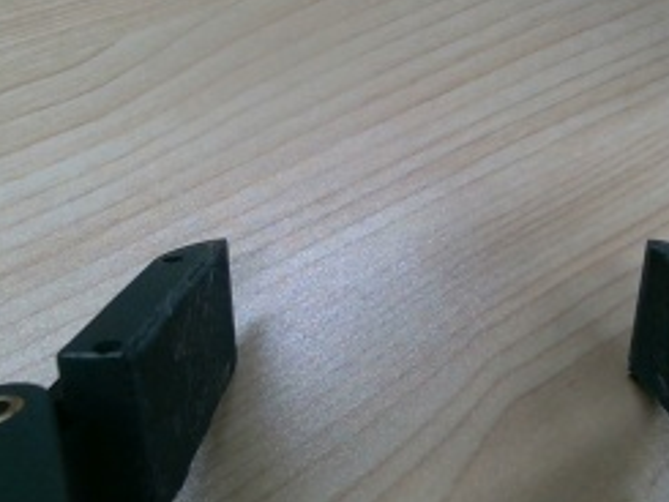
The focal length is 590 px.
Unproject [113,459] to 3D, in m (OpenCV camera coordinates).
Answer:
(-0.027, 0.025, 0.074)

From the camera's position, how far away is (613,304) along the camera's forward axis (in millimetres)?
154

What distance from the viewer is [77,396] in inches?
2.84

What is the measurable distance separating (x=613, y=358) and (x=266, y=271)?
0.09 m

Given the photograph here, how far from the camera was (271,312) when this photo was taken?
146 millimetres

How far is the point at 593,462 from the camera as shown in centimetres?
13.2

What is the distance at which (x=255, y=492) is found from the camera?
12.4 centimetres

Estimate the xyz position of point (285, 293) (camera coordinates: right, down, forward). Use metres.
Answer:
(-0.012, 0.011, 0.149)

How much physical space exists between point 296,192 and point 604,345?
9.1 cm

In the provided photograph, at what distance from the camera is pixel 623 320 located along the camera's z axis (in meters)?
0.15

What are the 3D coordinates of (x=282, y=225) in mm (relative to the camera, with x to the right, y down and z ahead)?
(-14, -7, 160)

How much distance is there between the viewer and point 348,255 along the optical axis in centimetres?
15.6

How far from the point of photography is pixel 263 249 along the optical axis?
15.6 centimetres

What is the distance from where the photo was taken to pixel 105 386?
72mm
